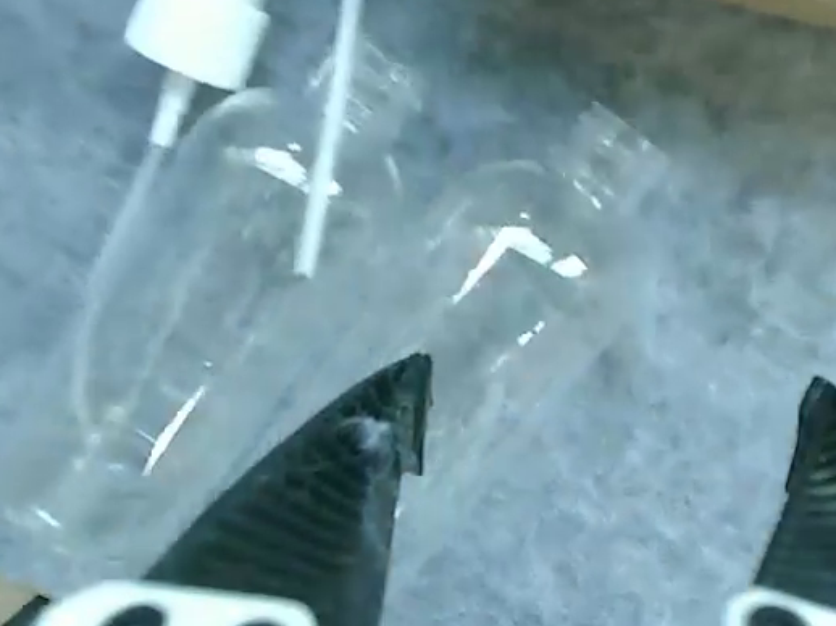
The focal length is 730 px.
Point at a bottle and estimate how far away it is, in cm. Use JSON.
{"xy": [173, 363], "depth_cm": 16.8}
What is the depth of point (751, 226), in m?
0.15
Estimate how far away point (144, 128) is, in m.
0.16
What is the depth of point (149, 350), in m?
0.17
